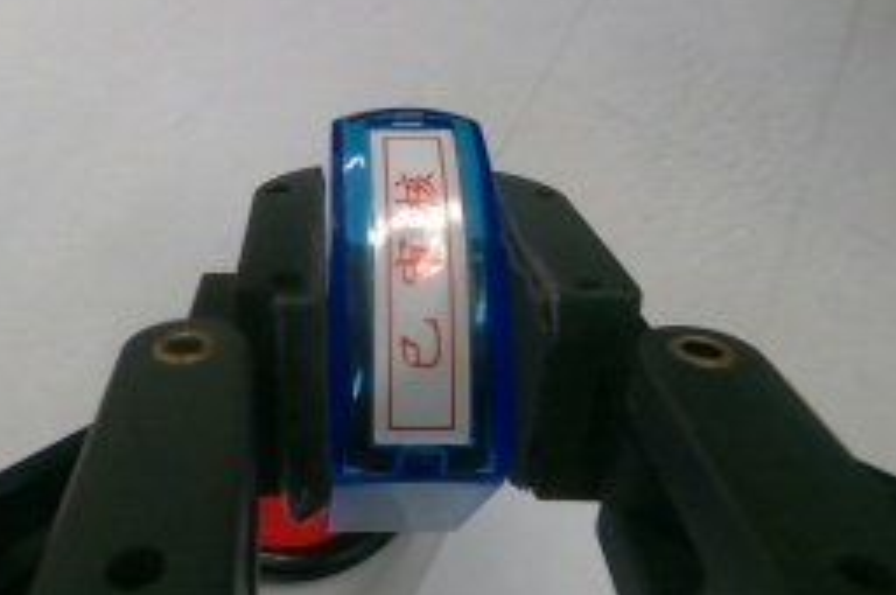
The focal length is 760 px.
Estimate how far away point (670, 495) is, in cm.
7.0
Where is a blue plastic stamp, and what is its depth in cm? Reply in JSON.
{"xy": [418, 330], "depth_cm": 9.6}
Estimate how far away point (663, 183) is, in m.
0.238
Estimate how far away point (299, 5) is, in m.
0.257
